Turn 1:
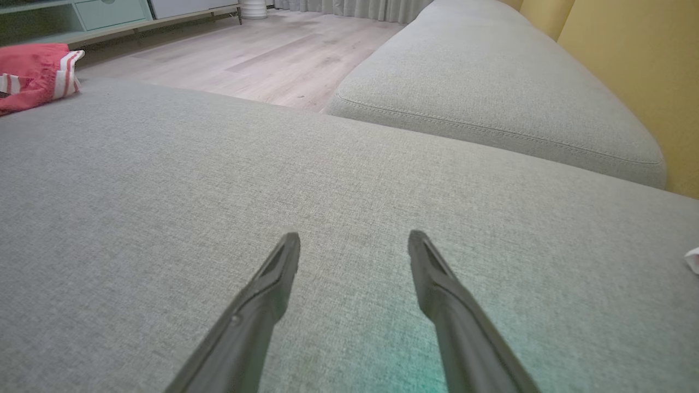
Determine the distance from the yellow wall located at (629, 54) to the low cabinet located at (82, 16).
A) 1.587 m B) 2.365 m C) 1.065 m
B
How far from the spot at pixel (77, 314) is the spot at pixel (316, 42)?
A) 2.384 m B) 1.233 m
A
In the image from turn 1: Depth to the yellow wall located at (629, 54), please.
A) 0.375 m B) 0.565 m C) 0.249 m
B
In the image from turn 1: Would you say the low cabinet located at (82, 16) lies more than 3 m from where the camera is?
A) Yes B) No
B
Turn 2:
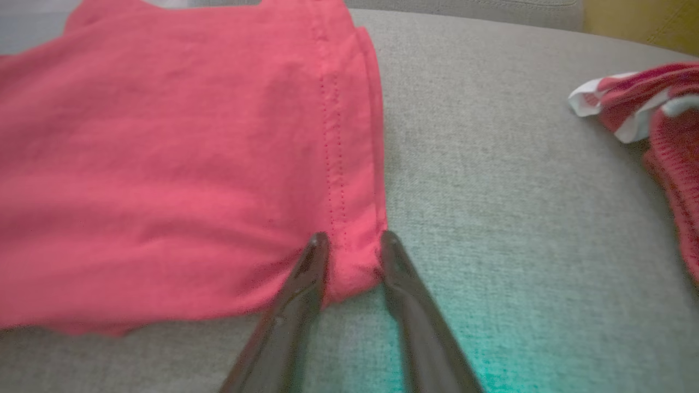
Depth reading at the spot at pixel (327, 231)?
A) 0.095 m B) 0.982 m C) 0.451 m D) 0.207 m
A
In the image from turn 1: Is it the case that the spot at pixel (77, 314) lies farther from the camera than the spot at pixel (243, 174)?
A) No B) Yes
A
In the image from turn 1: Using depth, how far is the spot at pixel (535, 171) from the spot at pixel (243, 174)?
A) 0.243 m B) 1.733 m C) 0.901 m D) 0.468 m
A
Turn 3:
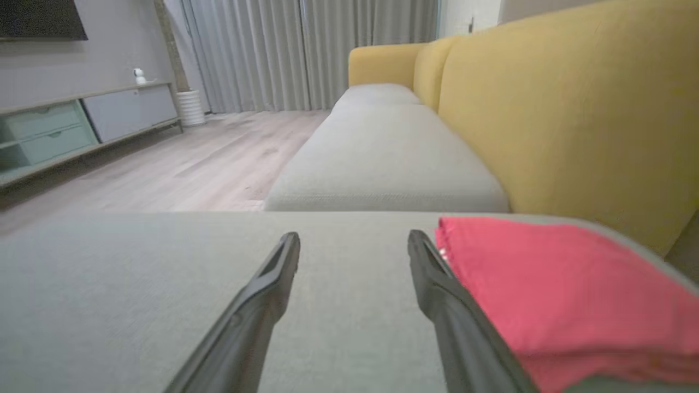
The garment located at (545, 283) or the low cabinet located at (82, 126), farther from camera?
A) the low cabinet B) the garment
A
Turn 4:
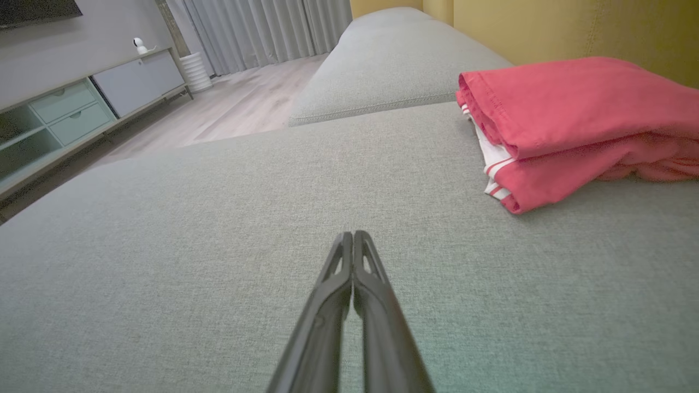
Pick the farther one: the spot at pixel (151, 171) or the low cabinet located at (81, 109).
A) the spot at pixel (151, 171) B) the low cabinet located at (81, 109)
B
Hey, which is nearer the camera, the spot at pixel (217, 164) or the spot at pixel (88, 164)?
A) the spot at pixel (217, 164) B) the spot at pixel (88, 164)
A
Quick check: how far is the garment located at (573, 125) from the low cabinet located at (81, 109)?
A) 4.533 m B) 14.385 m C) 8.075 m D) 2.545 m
D
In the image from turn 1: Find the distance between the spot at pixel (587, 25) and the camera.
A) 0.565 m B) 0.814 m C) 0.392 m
B
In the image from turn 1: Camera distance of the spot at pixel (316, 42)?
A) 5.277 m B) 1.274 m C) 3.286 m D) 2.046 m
D
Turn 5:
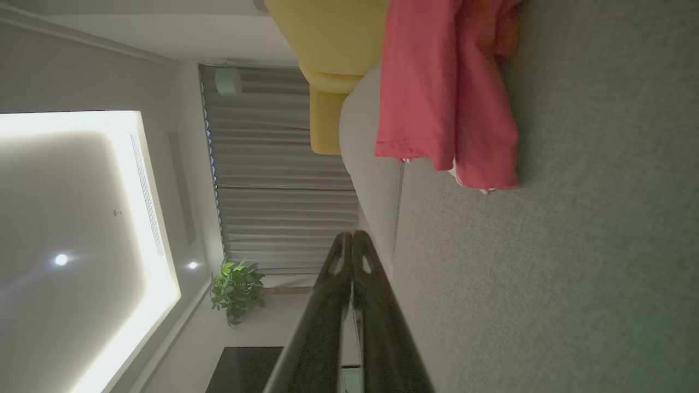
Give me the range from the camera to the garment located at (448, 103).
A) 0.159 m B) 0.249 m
A
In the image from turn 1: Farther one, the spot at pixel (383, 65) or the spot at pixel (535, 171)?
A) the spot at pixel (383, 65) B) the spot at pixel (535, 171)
A
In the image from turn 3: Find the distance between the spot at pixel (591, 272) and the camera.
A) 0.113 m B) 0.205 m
B
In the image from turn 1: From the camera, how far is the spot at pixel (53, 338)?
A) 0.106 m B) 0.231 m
A
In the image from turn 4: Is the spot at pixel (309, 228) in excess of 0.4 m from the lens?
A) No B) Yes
A
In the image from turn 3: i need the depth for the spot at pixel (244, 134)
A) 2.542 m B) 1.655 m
A
